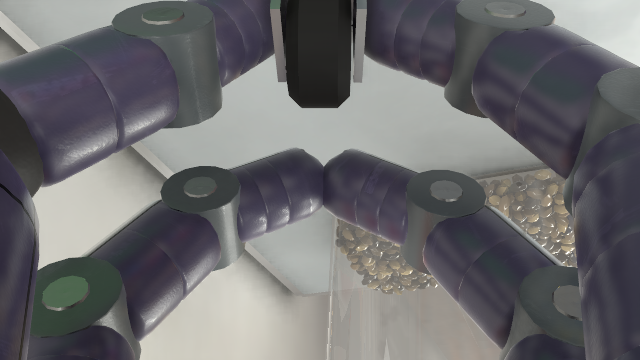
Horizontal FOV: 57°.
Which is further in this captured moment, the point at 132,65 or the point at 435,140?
the point at 435,140

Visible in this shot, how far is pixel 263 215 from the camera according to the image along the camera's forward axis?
14.6 cm

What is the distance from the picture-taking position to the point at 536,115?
98 millimetres

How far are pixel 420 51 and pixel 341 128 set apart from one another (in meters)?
0.32

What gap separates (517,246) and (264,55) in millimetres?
69

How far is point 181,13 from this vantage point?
11.2 centimetres

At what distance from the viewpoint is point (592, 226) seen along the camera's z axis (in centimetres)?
7.2

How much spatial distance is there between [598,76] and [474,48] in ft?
0.09

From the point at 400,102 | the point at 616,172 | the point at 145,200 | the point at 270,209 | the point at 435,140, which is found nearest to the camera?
the point at 616,172

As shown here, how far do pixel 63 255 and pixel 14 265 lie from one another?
35.4cm

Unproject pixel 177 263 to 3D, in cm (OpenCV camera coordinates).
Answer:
(-3.1, 1.8, 12.7)

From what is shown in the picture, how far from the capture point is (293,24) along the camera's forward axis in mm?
124

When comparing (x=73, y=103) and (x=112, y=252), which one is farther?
(x=112, y=252)

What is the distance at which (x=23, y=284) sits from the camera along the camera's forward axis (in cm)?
6.6

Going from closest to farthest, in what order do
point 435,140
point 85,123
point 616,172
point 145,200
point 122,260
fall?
point 616,172
point 85,123
point 122,260
point 435,140
point 145,200

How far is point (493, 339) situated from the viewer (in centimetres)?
12.2

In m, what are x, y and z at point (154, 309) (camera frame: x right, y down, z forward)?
(-0.034, 0.027, 0.122)

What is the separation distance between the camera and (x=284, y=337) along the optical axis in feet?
2.32

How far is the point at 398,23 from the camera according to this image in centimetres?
12.6

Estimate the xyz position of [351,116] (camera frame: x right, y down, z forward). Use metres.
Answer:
(0.023, -0.046, 0.427)

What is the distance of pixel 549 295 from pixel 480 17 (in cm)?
5.5

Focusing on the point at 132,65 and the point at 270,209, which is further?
the point at 270,209

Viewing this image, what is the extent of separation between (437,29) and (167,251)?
2.90 inches
